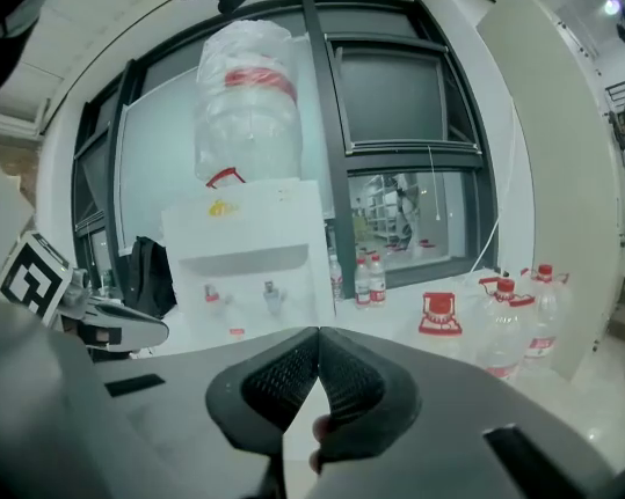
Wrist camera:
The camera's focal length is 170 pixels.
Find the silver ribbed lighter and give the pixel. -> not visible
What's the depth of the surface at <373, 169> in this frame? (Unit: cm) -> 79.2 centimeters
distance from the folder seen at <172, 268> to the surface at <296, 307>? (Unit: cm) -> not in view
Range to the surface at <348, 184>? (Unit: cm) -> 77.1 centimeters
Can the camera see the dispenser right now? -> yes
